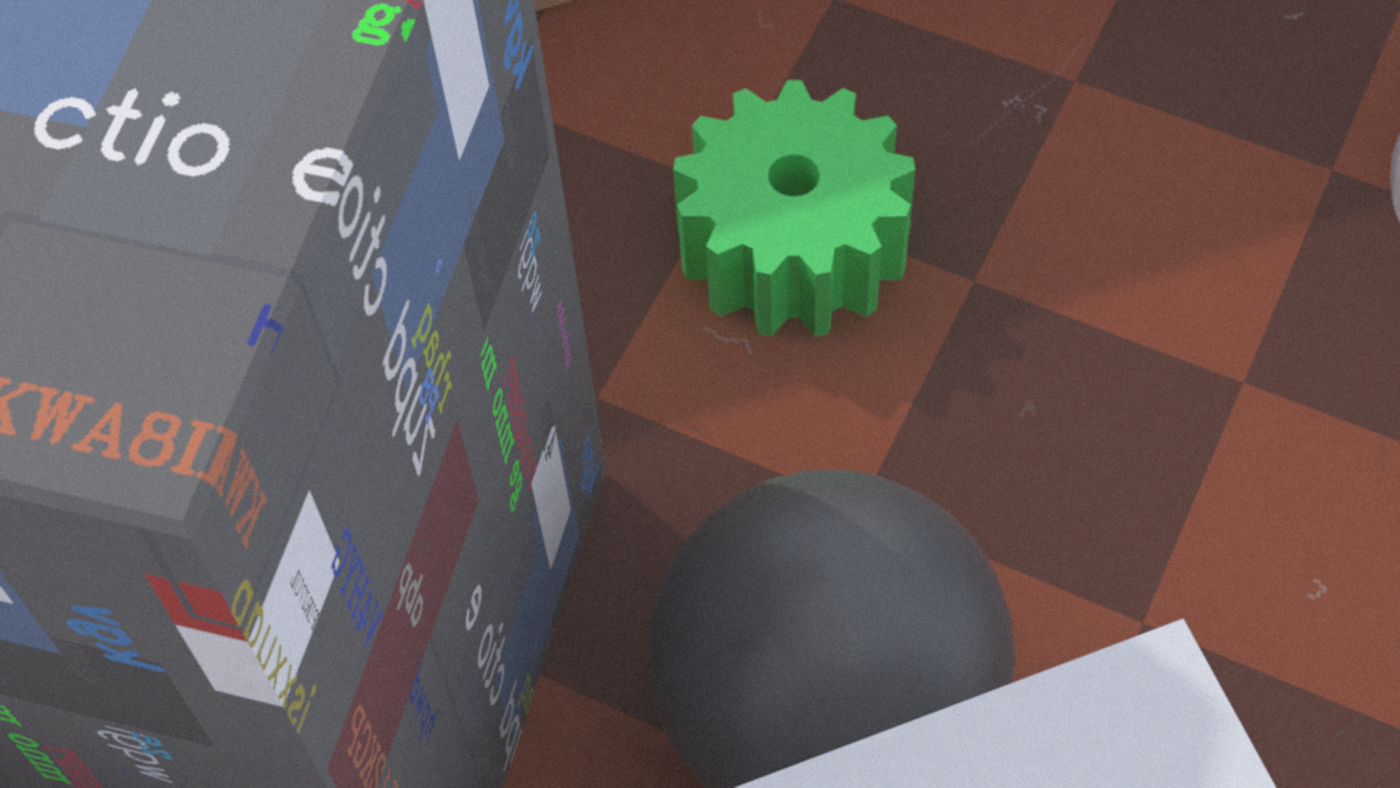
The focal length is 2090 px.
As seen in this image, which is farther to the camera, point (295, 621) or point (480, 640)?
point (480, 640)

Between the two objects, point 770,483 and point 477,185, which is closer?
point 477,185

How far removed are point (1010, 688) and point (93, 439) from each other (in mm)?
85

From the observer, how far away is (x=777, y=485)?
0.729 ft

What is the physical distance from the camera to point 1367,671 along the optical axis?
24.5 cm

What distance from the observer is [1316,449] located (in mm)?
260

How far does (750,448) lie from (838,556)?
5.4 centimetres

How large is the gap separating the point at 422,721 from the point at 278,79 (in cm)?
7.2

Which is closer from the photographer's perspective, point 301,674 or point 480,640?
point 301,674

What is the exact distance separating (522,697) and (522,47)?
0.086 meters

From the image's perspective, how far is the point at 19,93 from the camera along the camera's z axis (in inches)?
6.01

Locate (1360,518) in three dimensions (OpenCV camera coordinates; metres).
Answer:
(0.081, 0.015, 0.255)

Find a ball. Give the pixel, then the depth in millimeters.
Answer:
(819, 623), 208 millimeters

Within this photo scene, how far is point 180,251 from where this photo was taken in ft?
0.475

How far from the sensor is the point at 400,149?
0.159 metres

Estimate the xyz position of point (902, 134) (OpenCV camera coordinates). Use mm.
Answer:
(28, -36, 287)

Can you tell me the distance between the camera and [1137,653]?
0.607 ft

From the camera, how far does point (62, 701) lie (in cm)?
17.3
